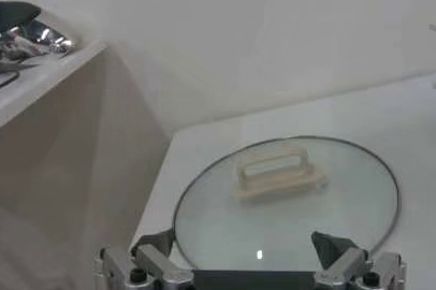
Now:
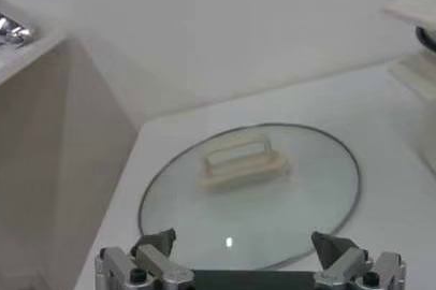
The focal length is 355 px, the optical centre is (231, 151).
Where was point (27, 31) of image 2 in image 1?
[69, 42]
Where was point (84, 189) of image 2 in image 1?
[115, 195]
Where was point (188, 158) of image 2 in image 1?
[221, 168]
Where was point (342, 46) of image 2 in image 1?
[377, 60]
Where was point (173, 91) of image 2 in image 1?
[206, 102]
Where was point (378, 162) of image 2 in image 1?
[418, 179]
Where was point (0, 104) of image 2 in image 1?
[40, 111]
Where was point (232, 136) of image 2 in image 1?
[265, 148]
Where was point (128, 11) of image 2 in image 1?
[165, 23]
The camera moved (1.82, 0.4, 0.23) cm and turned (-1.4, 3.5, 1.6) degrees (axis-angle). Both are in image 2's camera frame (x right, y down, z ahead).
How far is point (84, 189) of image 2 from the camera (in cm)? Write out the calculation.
Same point in image 1: (115, 195)
Lens distortion: small
Corrected for the turn = (115, 195) rotated by (1.4, -3.5, -1.6) degrees = (92, 191)
Shift in x = 92 - 84 = 8 px, too small to triangulate
Depth by eye ≈ 79.9 cm
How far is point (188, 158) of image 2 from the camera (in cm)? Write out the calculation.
Same point in image 1: (221, 168)
Lens distortion: small
Corrected for the turn = (221, 168) rotated by (1.4, -3.5, -1.6) degrees = (200, 160)
Shift in x = 200 - 188 = 12 px
Pixels from centre = 200 - 231 = -31 px
Depth = (focal length · move right - pixels from centre · move ahead) / shift = (355 · 1.82 - (-31) · 0.23) / 12 = (646.1 - (-7.13)) / 12 = 653.23 / 12 = 54.4 cm
